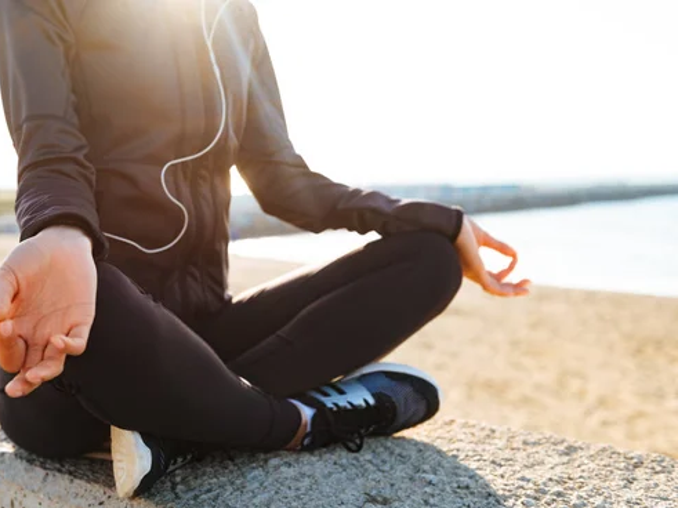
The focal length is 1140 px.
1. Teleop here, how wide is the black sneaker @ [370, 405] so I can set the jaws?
0.08m
